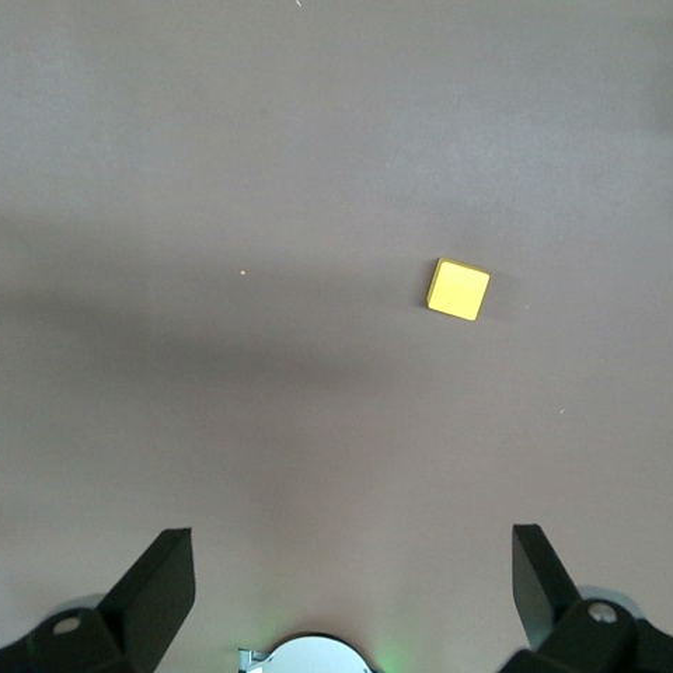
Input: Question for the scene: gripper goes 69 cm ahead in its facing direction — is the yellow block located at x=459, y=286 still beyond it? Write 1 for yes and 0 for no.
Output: 0
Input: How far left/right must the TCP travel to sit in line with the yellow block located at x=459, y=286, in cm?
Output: right: 8.4 cm
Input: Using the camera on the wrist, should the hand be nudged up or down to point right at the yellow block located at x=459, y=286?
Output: up
